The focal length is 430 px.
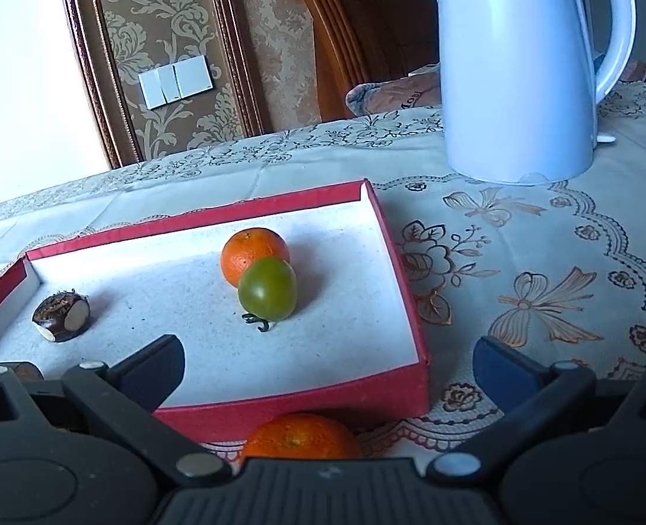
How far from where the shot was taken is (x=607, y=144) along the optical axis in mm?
378

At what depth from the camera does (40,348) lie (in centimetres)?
26.7

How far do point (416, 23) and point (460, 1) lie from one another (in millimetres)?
1157

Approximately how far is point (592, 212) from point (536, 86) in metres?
0.11

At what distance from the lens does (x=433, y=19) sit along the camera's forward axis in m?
1.34

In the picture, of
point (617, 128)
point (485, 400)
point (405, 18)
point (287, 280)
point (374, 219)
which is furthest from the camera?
point (405, 18)

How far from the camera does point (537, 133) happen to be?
0.32m

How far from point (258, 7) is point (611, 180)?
1067mm

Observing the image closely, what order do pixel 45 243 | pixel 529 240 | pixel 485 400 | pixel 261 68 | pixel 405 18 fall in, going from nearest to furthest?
1. pixel 485 400
2. pixel 529 240
3. pixel 45 243
4. pixel 261 68
5. pixel 405 18

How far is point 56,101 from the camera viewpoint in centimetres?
81.1

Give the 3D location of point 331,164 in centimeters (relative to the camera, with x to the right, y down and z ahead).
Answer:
(0.9, -10.4, 45.9)

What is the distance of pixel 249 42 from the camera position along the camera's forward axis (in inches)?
41.87

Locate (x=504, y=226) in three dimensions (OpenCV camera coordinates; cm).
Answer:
(12.6, -2.4, 28.7)

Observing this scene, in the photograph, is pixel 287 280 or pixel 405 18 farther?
pixel 405 18

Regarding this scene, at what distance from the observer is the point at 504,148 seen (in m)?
0.34

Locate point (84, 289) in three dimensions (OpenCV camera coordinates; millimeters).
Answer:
(-199, 25, 329)

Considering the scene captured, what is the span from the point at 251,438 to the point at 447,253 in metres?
0.18

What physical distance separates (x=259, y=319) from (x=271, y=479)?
0.20 m

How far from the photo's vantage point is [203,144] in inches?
41.10

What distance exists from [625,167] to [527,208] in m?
0.14

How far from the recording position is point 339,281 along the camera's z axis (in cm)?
27.0

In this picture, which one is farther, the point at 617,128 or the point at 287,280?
the point at 617,128

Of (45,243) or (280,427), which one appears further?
(45,243)
